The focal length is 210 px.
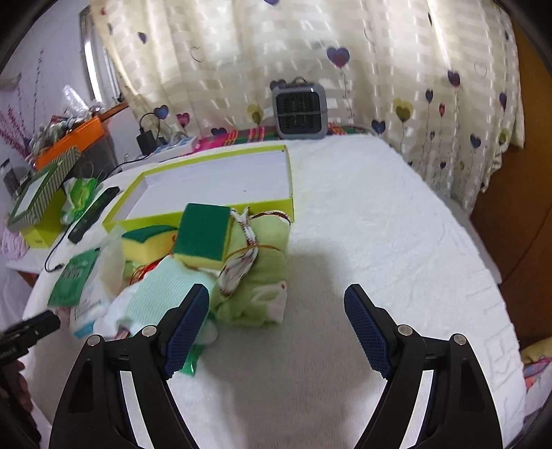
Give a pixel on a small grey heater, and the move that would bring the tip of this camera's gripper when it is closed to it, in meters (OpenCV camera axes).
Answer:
(299, 112), offset (0.053, -0.290, 0.272)

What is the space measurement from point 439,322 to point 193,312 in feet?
0.613

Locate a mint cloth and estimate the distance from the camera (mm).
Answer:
[162, 286], 150 mm

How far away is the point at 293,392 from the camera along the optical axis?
0.115 meters

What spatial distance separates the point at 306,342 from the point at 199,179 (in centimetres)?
30.4

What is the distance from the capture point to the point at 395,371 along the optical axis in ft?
0.160

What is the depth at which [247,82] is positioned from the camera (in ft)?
1.533

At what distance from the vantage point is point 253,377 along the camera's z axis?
0.417ft

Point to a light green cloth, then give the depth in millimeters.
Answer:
(262, 286), 147 millimeters

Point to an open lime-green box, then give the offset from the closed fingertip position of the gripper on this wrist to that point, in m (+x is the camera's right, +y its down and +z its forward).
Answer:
(221, 179), offset (-0.087, -0.120, 0.198)

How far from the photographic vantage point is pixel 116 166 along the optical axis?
605mm

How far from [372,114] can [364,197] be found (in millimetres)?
376

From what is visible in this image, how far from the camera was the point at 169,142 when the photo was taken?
20.57 inches

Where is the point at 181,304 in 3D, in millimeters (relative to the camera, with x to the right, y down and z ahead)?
(-44, 34, 88)

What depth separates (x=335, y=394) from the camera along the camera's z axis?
0.110 metres

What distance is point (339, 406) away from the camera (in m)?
0.102

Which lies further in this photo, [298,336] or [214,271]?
[214,271]

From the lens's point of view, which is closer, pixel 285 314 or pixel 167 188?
pixel 285 314

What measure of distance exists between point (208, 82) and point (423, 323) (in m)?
0.646

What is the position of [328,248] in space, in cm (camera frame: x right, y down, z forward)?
(5.4, 1.7, 20.7)

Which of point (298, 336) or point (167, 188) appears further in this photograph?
point (167, 188)
